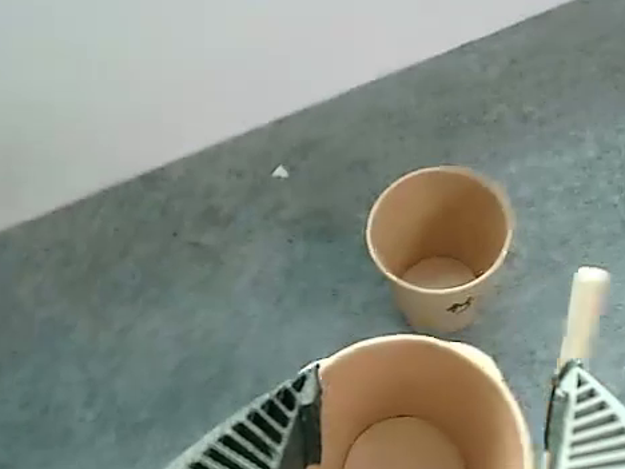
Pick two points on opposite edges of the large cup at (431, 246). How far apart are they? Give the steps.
Actual size ≈ 8.8 cm
Endpoints: (401, 307), (469, 170)
Apparent size = √((469 − 401)² + (307 − 170)²) = 153 px
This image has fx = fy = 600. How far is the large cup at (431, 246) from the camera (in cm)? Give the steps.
Depth = focal length × actual size / apparent size = 600 × 8.8 / 153 = 34.5 cm
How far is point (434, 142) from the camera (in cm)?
45.2
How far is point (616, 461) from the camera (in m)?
0.09
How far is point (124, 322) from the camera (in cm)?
42.5
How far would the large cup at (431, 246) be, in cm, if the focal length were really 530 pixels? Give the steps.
Depth = focal length × actual size / apparent size = 530 × 8.8 / 153 = 30.5 cm
